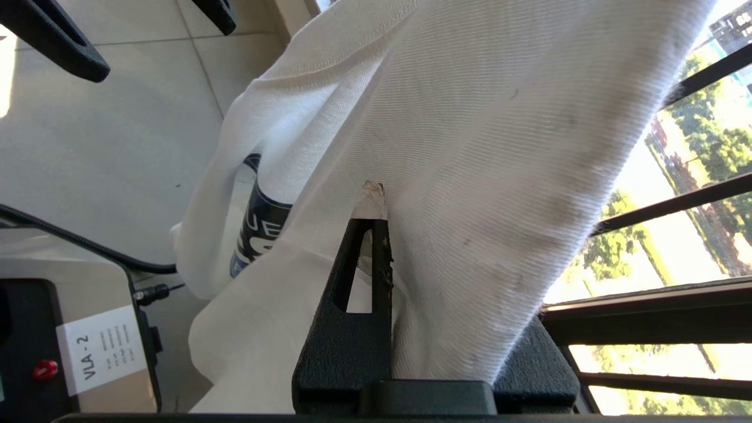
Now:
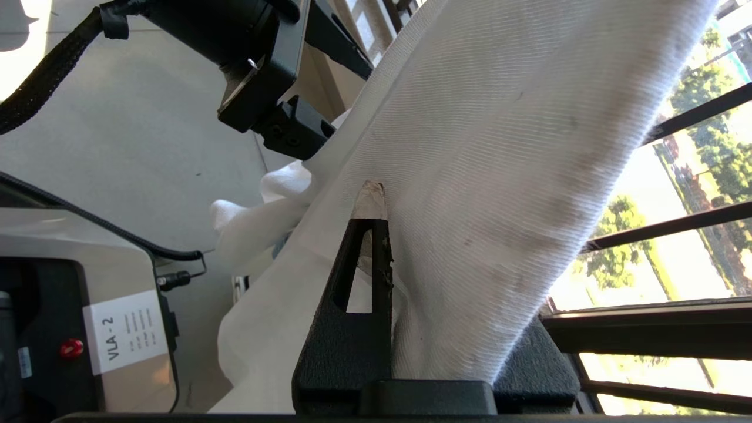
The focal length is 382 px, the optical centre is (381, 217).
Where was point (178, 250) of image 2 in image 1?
[159, 263]
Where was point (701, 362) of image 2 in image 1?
[702, 347]
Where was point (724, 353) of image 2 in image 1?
[724, 338]
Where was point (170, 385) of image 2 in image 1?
[152, 400]
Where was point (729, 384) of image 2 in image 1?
[731, 369]
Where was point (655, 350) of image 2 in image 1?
[656, 338]
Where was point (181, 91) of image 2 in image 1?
[159, 101]
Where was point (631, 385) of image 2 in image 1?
[634, 375]
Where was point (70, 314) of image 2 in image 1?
[42, 334]
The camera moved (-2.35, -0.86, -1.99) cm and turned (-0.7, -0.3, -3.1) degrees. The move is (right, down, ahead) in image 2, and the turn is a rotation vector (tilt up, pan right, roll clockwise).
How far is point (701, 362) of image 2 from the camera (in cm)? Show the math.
Match in image 1: (702, 347)
Lens distortion: small
Corrected for the turn = (702, 347) rotated by (0.7, 0.3, 3.1) degrees = (697, 360)
Shift in x = 697 − 701 = -4 px, too small to triangulate
Estimated depth ≈ 59.6 cm
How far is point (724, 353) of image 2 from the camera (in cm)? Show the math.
Match in image 1: (724, 338)
Lens distortion: small
Corrected for the turn = (724, 338) rotated by (0.7, 0.3, 3.1) degrees = (719, 352)
Shift in x = 719 − 724 = -5 px, too small to triangulate
Estimated depth ≈ 54.1 cm
